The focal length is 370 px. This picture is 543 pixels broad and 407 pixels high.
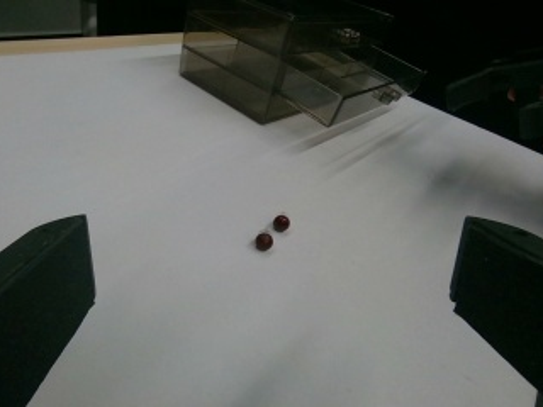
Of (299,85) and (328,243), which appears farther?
(299,85)

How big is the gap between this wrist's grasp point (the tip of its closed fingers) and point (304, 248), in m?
0.150

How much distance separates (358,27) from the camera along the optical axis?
1.385 ft

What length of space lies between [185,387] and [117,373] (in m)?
0.031

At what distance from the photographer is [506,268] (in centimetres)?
7.9

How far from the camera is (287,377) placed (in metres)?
0.184

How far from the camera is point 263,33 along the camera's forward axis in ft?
1.119

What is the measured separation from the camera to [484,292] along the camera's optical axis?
8.4 centimetres

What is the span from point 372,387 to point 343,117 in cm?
23.8

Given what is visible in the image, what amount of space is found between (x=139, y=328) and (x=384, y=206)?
0.231 meters

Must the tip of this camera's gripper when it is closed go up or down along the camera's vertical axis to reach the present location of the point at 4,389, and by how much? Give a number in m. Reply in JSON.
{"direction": "down", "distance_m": 0.023}

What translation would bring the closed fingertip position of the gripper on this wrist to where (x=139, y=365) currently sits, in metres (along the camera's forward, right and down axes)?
(0.053, -0.061, 0.068)

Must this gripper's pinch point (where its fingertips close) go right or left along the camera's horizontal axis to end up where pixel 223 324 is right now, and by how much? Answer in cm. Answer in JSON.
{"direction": "left", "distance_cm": 2.6}

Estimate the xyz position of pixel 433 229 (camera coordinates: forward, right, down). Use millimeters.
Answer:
(322, 136, 22)

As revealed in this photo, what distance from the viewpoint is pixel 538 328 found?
0.074 meters

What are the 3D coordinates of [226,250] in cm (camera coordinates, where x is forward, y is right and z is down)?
(23.8, -3.0, 3.0)

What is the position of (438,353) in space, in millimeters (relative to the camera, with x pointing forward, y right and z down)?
(222, 97, 87)

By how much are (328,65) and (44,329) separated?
403mm

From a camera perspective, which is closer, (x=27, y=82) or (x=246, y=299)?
(x=246, y=299)

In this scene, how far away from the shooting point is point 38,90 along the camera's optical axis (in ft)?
1.061

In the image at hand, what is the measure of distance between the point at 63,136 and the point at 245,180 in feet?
0.494

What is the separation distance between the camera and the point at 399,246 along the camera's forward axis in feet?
0.957

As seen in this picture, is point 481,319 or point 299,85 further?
point 299,85

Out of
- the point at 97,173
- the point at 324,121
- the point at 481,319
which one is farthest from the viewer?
the point at 324,121

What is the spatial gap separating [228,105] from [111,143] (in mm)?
148

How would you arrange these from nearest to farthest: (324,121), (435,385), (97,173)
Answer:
(435,385), (97,173), (324,121)

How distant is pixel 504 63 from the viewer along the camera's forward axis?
354mm
